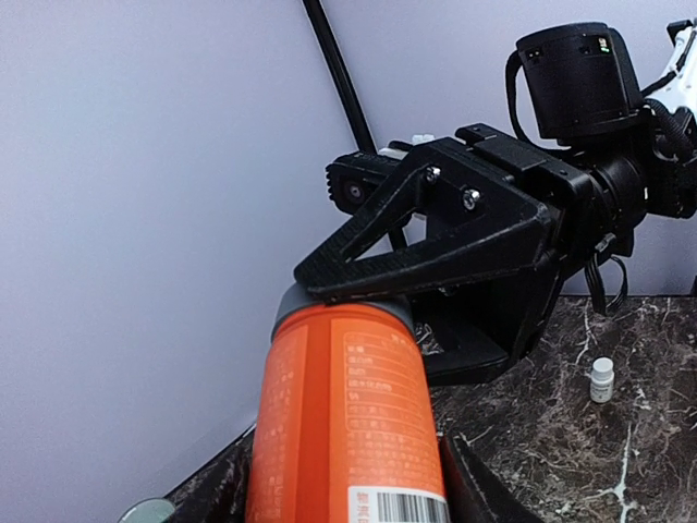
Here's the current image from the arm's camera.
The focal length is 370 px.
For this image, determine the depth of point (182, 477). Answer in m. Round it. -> ~0.56m
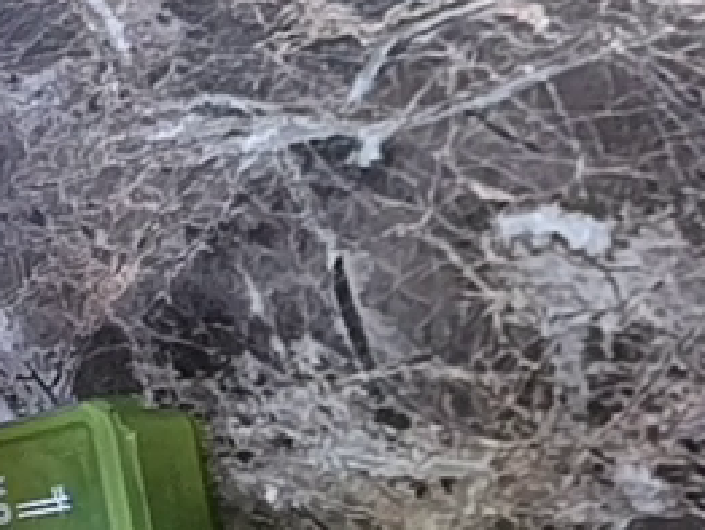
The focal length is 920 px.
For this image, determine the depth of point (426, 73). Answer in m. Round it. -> ~0.13m
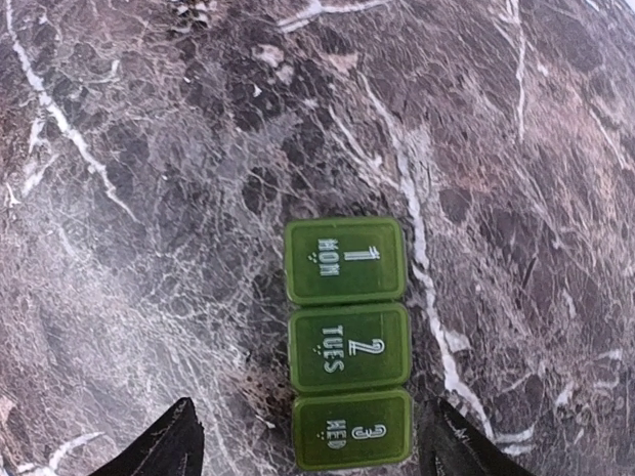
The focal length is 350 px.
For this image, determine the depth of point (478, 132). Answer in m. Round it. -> ~0.15m
